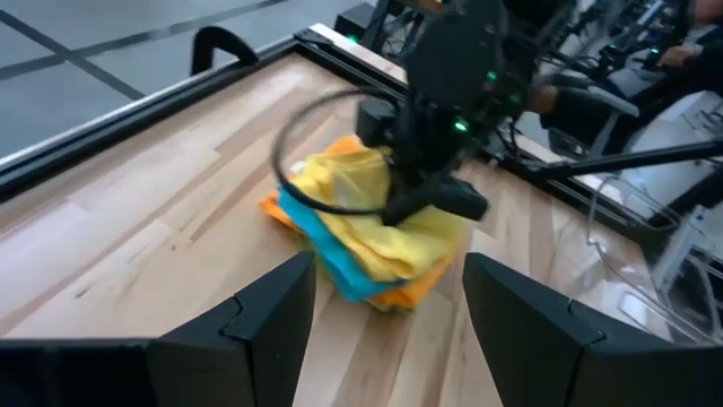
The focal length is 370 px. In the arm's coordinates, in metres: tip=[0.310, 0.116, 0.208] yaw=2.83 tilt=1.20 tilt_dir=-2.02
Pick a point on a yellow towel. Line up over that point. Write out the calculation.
Yellow towel: pixel (342, 180)
Spot straight below the gripper: below the picture
Gap right in the picture ≈ 0.013 m
Gap up in the picture ≈ 0.197 m
Picture right, in the arm's axes = (cos(yaw), sin(yaw)) = (cos(2.83), sin(2.83)) = (-0.952, 0.307)
Picture up, in the arm's axes = (-sin(yaw), cos(yaw)) = (-0.307, -0.952)
Move = gap right × picture right + gap up × picture up = 0.013 × (-0.952, 0.307) + 0.197 × (-0.307, -0.952) = (-0.073, -0.184) m
New position = tip + move = (0.310, 0.116) + (-0.073, -0.184) = (0.237, -0.068) m
Length of the move = √((-0.073)² + (-0.184)²) = 0.198 m
Already lined up (within 0.02 m)? 0.198 ≥ 0.02, so no
